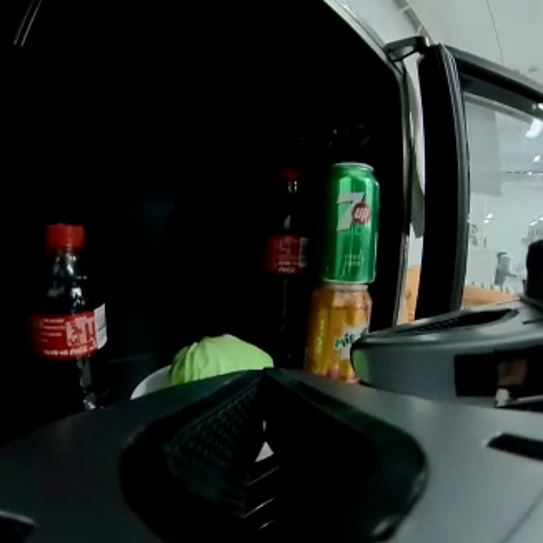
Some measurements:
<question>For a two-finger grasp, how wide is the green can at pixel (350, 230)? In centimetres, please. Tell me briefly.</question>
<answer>Looks like 4.7 centimeters.</answer>
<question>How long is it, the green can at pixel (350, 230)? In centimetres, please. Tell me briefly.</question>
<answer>10.2 centimeters.</answer>
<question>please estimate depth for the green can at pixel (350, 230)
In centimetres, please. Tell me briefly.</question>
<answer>Somewhere near 20.5 centimeters.</answer>
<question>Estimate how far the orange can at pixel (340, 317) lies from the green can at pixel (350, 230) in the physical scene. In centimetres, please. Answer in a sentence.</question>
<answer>I get 7.7 centimeters.</answer>
